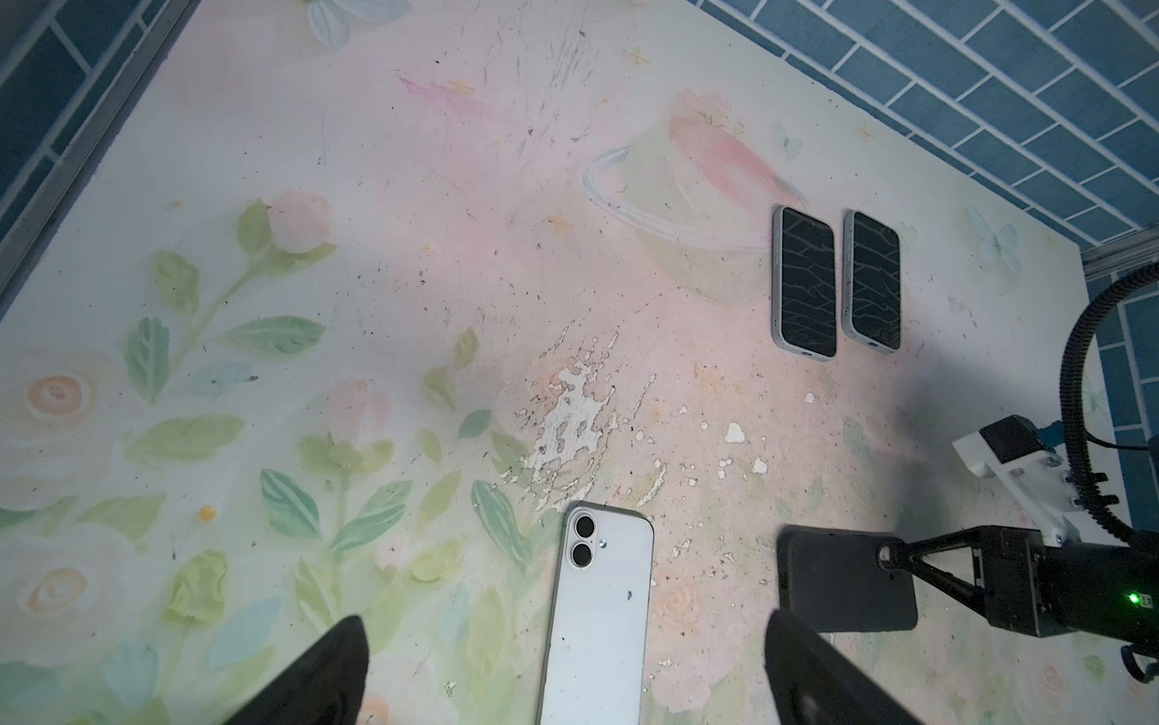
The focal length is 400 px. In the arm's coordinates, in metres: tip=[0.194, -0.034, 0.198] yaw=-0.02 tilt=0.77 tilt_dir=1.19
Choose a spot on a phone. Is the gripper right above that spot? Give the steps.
Phone: at (593, 673)
Going straight down, the gripper lands at: (464, 548)
Gap right in the picture ~ 0.092 m
Gap up in the picture ~ -0.080 m
Picture right, in the arm's axes = (cos(yaw), sin(yaw)) = (cos(-0.02), sin(-0.02)) = (1.000, -0.020)
Picture up, in the arm's axes = (-sin(yaw), cos(yaw)) = (0.020, 1.000)
Move = gap right * picture right + gap up * picture up = 0.092 * (1.000, -0.020) + (-0.080) * (0.020, 1.000) = (0.090, -0.082) m
New position = tip + move = (0.194, -0.034) + (0.090, -0.082) = (0.284, -0.116) m
Distance to move = sqrt(0.090**2 + (-0.082)**2) = 0.122 m
Lined up (within 0.02 m)? 0.122 >= 0.02, so no
